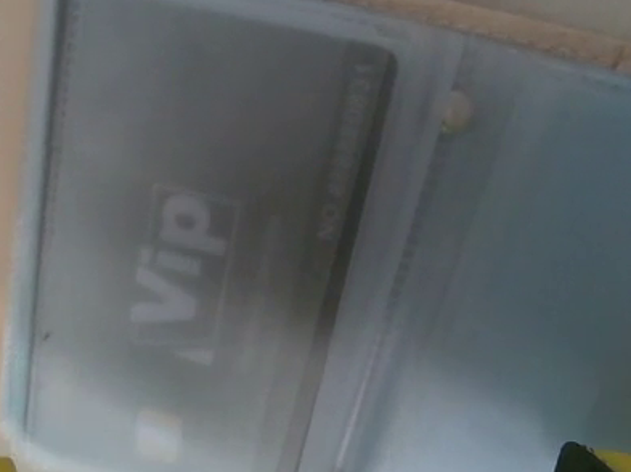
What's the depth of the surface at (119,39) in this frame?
The camera is 100mm from the surface at (119,39).
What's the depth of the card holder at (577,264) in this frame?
The camera is 95mm from the card holder at (577,264).
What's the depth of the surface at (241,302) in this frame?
The camera is 107mm from the surface at (241,302).
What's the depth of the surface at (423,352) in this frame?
The camera is 103mm from the surface at (423,352).
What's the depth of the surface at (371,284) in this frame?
The camera is 102mm from the surface at (371,284).
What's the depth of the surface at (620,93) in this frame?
The camera is 88mm from the surface at (620,93).
